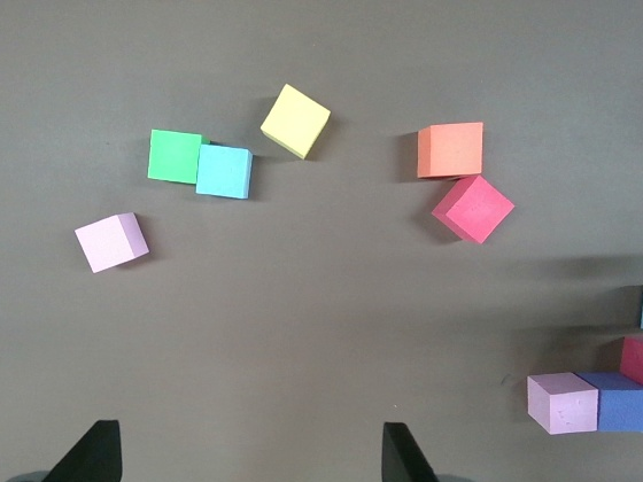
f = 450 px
Prompt: Scanning sideways across the image, starting from which edge, left or right, would the pale pink foam cube at (110, 241) turn up sooner?
Response: Left.

Prompt: If air were blown at the orange block at (450, 148) from the photo's middle outward, which way would the orange block at (450, 148) be pushed, left or right?
Response: Right.

Prompt: Is the pale pink foam cube at (110, 241) the wrong answer to 'which is more to the right in this image, the pale pink foam cube at (110, 241) or the orange block at (450, 148)?'
Response: Yes.

Prompt: In a list sorted by increasing x-coordinate, would an object exactly at the image centre come before or after the red block at (473, 209)?
Response: Before.

